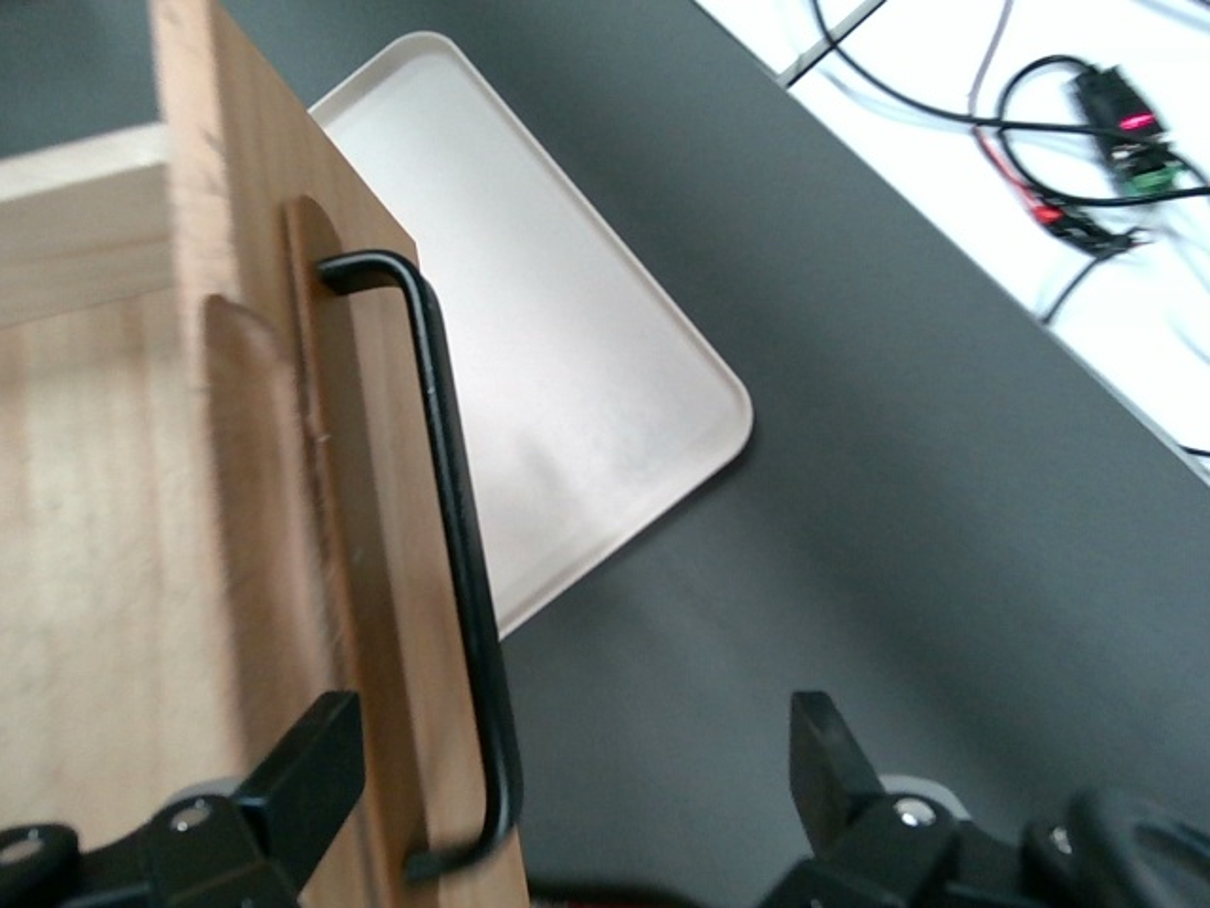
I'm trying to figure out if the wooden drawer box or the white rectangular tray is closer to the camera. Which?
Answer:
The wooden drawer box.
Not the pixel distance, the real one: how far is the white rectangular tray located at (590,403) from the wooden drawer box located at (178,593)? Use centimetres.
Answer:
27.6 cm.
